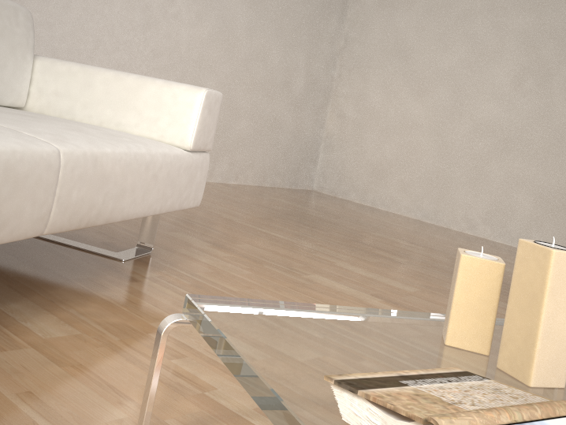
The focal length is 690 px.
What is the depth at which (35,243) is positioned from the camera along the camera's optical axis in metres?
2.21

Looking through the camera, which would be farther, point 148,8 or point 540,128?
point 540,128

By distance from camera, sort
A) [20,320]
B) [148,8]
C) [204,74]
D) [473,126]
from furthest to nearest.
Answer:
[473,126], [204,74], [148,8], [20,320]

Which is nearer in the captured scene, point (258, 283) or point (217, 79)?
point (258, 283)

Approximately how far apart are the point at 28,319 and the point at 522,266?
1.06 metres

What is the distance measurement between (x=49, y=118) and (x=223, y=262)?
834mm

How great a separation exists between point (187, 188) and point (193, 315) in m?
1.18

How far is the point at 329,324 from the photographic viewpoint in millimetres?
1066

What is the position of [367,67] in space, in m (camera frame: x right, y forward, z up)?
(0.68, 5.42, 1.15)

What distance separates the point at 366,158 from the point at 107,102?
135 inches

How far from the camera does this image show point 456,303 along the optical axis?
107 cm

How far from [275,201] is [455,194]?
1.35 m

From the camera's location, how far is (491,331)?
1.07 metres

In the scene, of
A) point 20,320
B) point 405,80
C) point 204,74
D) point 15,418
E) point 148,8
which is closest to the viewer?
point 15,418

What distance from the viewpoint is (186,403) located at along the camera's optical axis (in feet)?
4.35

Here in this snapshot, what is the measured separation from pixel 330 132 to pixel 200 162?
3.50 meters

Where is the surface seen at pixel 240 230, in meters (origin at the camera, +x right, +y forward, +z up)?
(-0.19, 3.18, -0.08)

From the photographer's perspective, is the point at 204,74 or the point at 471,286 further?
the point at 204,74

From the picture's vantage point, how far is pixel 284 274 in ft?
8.21

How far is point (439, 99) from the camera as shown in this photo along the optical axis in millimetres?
5019

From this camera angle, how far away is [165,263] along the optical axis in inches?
90.5

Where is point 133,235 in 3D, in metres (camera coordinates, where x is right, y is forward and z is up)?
(-0.55, 2.62, -0.08)

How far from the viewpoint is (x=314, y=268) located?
270cm
